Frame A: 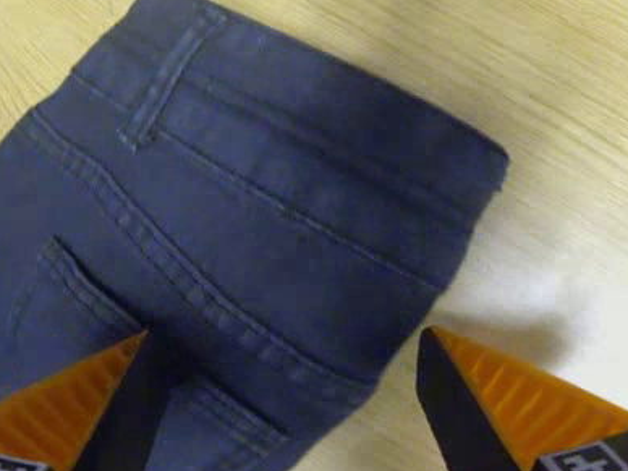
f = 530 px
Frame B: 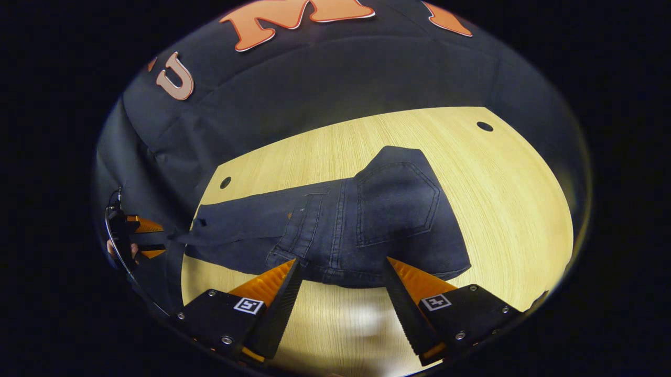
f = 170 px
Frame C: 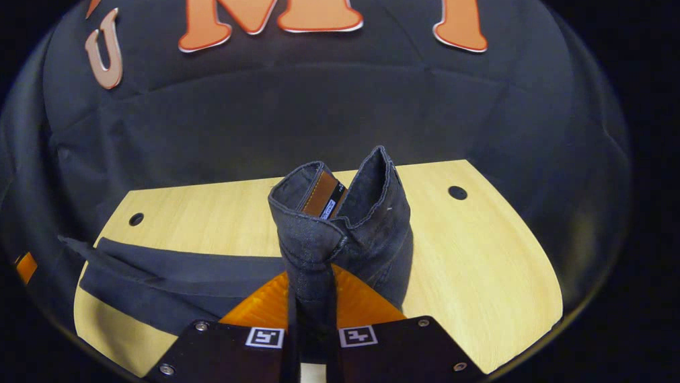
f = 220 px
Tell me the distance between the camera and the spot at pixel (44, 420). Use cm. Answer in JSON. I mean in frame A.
{"result_cm": 10.1}
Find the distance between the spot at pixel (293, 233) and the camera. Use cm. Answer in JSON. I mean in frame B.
{"result_cm": 24.4}
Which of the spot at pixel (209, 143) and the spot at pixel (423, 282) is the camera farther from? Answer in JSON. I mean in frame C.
{"result": "spot at pixel (209, 143)"}
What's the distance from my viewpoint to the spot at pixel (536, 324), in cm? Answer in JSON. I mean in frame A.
{"result_cm": 17.0}
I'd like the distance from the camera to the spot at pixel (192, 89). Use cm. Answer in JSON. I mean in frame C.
{"result_cm": 34.5}
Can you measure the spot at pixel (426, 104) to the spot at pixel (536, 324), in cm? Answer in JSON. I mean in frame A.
{"result_cm": 9.8}
